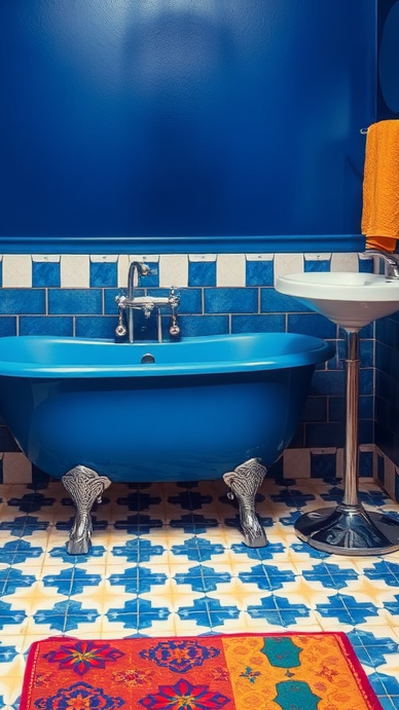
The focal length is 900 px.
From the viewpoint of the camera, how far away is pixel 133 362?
365cm

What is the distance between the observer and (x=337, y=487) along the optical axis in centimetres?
386

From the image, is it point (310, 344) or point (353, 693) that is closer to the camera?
point (353, 693)

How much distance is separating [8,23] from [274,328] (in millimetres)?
1712

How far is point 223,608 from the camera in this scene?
8.87 feet

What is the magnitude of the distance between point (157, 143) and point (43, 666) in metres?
2.23

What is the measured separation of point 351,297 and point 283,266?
961 mm

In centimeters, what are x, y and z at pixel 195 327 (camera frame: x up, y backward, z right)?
(12, -383, -2)

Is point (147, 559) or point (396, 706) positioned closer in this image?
point (396, 706)

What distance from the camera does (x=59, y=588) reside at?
284 centimetres

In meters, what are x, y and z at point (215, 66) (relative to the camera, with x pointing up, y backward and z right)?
(1.22, -3.74, 0.07)

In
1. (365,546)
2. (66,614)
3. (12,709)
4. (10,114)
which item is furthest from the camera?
(10,114)

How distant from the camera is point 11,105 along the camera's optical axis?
3723mm

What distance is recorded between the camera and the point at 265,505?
3660 mm

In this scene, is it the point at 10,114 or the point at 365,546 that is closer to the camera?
the point at 365,546

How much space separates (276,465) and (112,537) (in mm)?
954

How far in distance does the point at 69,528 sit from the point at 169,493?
0.53m

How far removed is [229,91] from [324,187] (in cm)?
58

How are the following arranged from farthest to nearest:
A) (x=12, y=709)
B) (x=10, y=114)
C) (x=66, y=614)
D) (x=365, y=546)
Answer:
(x=10, y=114) → (x=365, y=546) → (x=66, y=614) → (x=12, y=709)

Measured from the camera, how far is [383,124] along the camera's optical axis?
3375 millimetres

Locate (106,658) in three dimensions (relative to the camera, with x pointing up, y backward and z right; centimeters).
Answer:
(-80, -239, -25)

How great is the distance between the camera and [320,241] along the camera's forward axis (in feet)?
12.7

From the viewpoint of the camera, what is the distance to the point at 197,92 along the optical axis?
12.3ft
